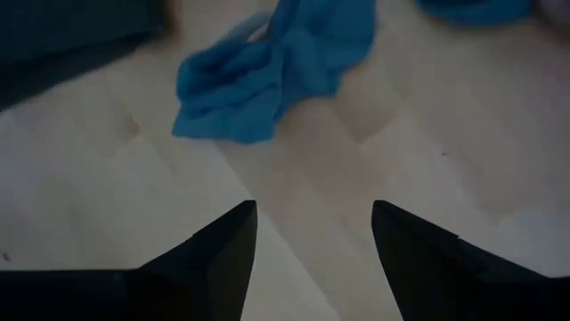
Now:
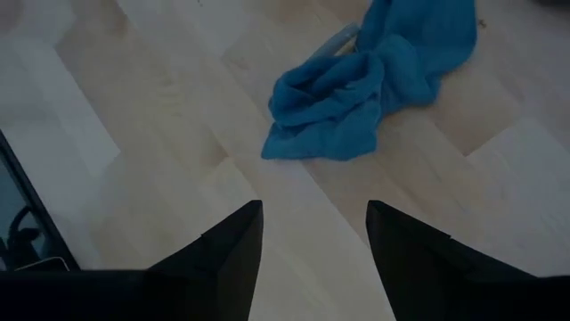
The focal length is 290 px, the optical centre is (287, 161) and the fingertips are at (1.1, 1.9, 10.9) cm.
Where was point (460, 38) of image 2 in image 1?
[359, 37]
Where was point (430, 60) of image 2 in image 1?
[331, 56]
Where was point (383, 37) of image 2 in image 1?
[290, 27]
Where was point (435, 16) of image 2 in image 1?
[338, 14]
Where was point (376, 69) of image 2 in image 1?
[276, 60]
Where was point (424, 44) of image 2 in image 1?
[327, 39]
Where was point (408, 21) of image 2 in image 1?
[315, 16]
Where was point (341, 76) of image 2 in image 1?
[248, 63]
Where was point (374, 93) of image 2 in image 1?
[272, 83]
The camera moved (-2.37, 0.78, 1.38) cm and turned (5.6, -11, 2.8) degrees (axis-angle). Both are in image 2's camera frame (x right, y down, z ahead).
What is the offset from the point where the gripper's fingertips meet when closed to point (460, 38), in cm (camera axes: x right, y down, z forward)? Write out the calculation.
In image 1: (359, 37)
Lens distortion: small
Without the rotation = (359, 37) rotated by (-5.6, 11, -2.8) degrees = (412, 58)
Disparity in x = 412 - 460 = -48 px
Pixels from centre = 412 - 287 = 125 px
Depth = (focal length * move right - pixels from centre * move ahead) / disparity = (290 * (-2.37) - 125 * 1.38) / (-48) = (-687.3 - 172.5) / (-48) = -859.8 / (-48) = 17.9 cm
Right of the camera: about 10.8 cm
Down from the camera: about -7.7 cm
From the fingertips = (right, down, depth) - fingertips = (10.8, -7.7, 17.9) - (1.1, 1.9, 10.9) = (9.7, -9.6, 7.0) cm
Between the fingers? no
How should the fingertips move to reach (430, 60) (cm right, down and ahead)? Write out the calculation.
In image 1: (331, 56)
Lens distortion: small
Without the rotation = (331, 56) rotated by (-5.6, 11, -2.8) degrees = (383, 80)
Disparity in x = 383 - 430 = -47 px
Pixels from centre = 383 - 287 = 96 px
Depth = (focal length * move right - pixels from centre * move ahead) / disparity = (290 * (-2.37) - 96 * 1.38) / (-47) = (-687.3 - 132.48) / (-47) = -819.78 / (-47) = 17.4 cm
Right of the camera = (x - centre x) * depth / focal length = (430 - 287) * 17.4 / 290 = 8.6 cm
Down from the camera = (y - centre y) * depth / focal length = (60 - 161) * 17.4 / 290 = -6.1 cm
From the fingertips = (right, down, depth) - fingertips = (8.6, -6.1, 17.4) - (1.1, 1.9, 10.9) = (7.5, -8.0, 6.5) cm
Between the fingers? no
